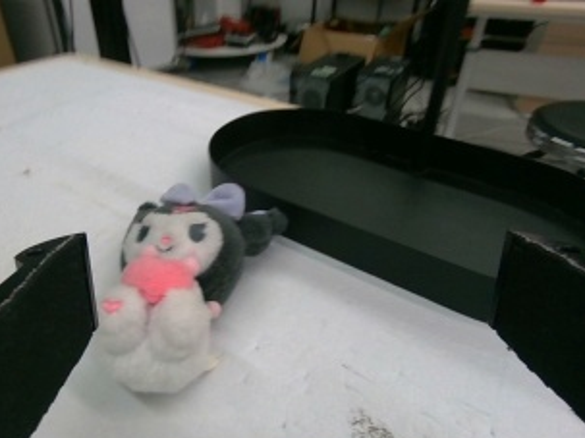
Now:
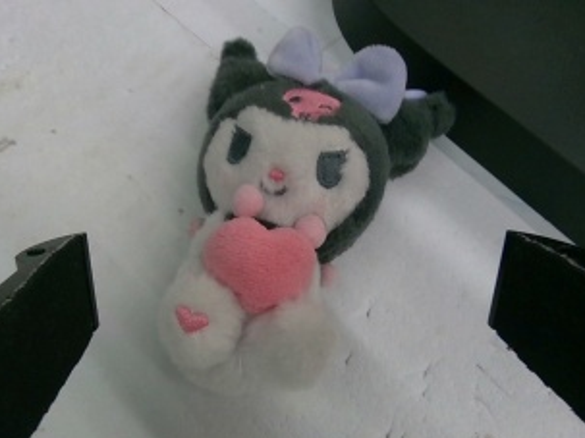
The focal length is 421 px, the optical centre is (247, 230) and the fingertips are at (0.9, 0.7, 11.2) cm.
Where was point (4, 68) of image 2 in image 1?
out of view
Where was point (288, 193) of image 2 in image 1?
[173, 248]
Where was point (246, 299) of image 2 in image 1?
[147, 292]
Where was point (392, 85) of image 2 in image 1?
[235, 199]
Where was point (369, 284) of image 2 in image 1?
[254, 329]
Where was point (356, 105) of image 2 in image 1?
[214, 209]
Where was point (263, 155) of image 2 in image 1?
[156, 231]
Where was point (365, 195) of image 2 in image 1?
[223, 244]
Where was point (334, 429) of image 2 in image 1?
[241, 428]
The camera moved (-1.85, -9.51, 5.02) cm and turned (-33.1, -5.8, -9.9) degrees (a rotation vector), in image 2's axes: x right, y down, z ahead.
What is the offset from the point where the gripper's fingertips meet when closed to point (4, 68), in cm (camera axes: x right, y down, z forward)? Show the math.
Match in image 1: out of view, so can't triangulate
Depth ~ 19.3 cm
Right of the camera = (x - centre x) * depth / focal length = (4 - 247) * 19.3 / 421 = -11.1 cm
Down from the camera = (y - centre y) * depth / focal length = (68 - 230) * 19.3 / 421 = -7.4 cm
Offset = (right, down, depth) - fingertips = (-11.1, -7.4, 19.3) - (0.9, 0.7, 11.2) = (-12.0, -8.1, 8.1) cm
Is that point where the fingertips would close? no
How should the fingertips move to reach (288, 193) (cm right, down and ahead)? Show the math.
Match in image 1: (173, 248)
Lens distortion: small
With the camera's turn undone = (173, 248) rotated by (33.1, 5.8, 9.9) degrees = (230, -29)
Disparity in y = -29 - 193 = -222 px
Pixels from centre = -29 - 230 = -259 px
Depth = (focal length * move down - pixels from centre * move ahead) / disparity = (421 * (-9.51) - (-259) * 5.02) / (-222) = (-4003.71 - (-1300.18)) / (-222) = -2703.53 / (-222) = 12.2 cm
Right of the camera = (x - centre x) * depth / focal length = (288 - 247) * 12.2 / 421 = 1.2 cm
Down from the camera = (y - centre y) * depth / focal length = (193 - 230) * 12.2 / 421 = -1.1 cm
Offset = (right, down, depth) - fingertips = (1.2, -1.1, 12.2) - (0.9, 0.7, 11.2) = (0.3, -1.8, 1.0) cm
Is that point where the fingertips would close? maybe
